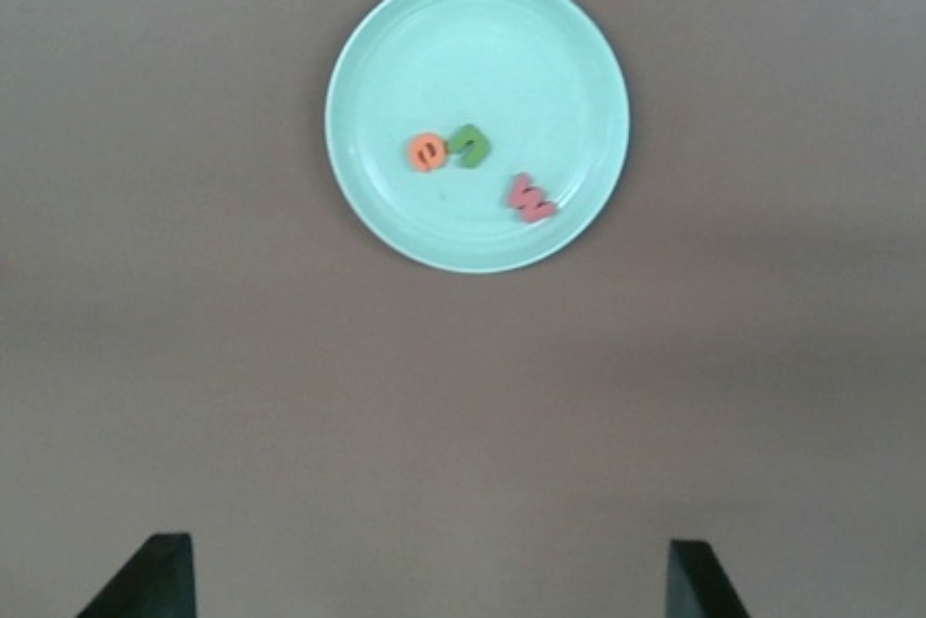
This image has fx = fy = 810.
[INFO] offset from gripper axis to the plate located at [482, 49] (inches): 0.4 to the right, 6.2 up
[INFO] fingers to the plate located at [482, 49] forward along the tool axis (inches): 15.4
